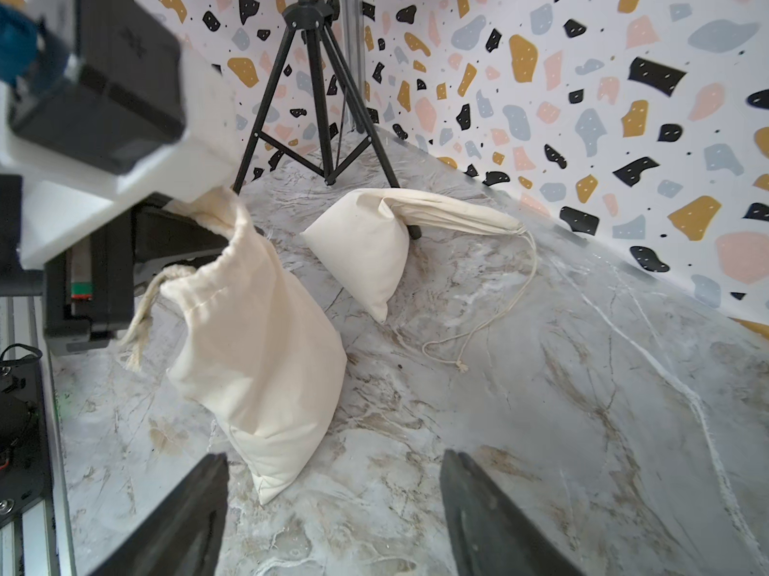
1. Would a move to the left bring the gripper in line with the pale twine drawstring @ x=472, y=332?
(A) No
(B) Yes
(A) No
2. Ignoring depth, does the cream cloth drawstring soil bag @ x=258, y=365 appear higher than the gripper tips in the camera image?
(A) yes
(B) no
(A) yes
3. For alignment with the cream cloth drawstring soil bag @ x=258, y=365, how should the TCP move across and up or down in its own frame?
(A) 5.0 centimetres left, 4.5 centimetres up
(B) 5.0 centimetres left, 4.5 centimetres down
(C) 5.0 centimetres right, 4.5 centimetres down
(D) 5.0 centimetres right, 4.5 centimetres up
(B) 5.0 centimetres left, 4.5 centimetres down
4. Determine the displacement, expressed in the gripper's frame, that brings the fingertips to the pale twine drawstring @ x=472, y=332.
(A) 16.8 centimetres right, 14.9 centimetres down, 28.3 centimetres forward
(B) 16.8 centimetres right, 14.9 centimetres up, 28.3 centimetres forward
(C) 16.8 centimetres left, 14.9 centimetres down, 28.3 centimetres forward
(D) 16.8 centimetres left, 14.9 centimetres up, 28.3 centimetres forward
(A) 16.8 centimetres right, 14.9 centimetres down, 28.3 centimetres forward
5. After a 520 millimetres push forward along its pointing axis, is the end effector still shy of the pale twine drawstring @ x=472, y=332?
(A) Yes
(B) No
(B) No
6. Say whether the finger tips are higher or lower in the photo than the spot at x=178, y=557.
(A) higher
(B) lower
(A) higher
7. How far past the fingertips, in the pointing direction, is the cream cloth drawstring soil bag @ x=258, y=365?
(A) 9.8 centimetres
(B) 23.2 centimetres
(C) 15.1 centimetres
(A) 9.8 centimetres
